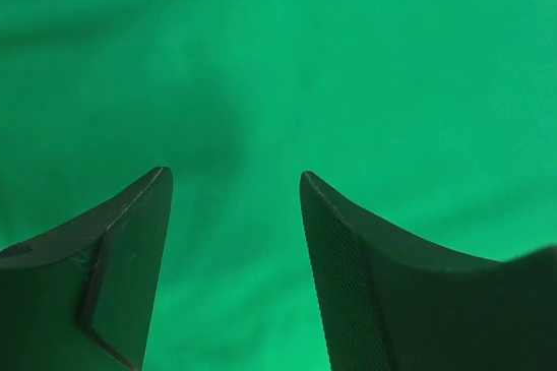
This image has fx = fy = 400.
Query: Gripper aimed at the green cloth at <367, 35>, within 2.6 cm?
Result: No.
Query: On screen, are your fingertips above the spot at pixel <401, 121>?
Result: No.
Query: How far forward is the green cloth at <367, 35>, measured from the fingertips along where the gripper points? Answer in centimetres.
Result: 6.4 cm.
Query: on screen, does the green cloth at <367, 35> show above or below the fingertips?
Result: Above.
